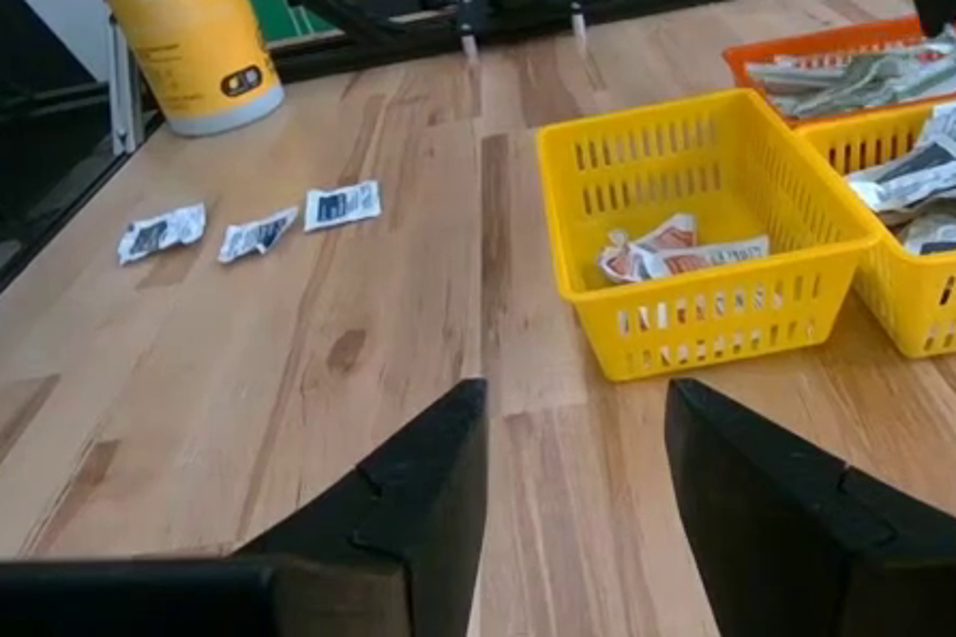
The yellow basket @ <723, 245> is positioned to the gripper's right.
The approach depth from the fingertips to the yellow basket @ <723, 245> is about 223 mm.
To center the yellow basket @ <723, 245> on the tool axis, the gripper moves 87 mm right and 42 mm down.
